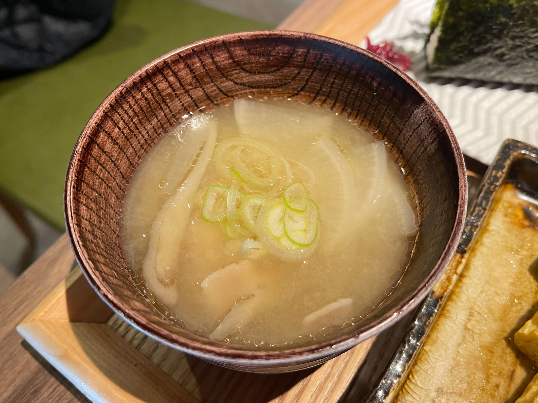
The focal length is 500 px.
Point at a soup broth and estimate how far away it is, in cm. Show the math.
Pixel: (268, 223)
Edge pixels: (123, 228), (414, 217)
Apparent span = √((414 − 123)² + (228 − 217)²) = 291 px
True span ≈ 9.8 cm
Depth = focal length × true span / apparent span = 500 × 9.8 / 291 = 16.8 cm
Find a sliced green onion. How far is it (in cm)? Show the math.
Pixel: (298, 222)
Edge pixels: (295, 244), (311, 200)
Apparent span = √((311 − 295)² + (244 − 200)²) = 47 px
True span ≈ 1.5 cm
Depth = focal length × true span / apparent span = 500 × 1.5 / 47 = 16.0 cm
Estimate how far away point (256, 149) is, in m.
0.185
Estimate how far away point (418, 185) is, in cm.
16.9
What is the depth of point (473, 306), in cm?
17.9
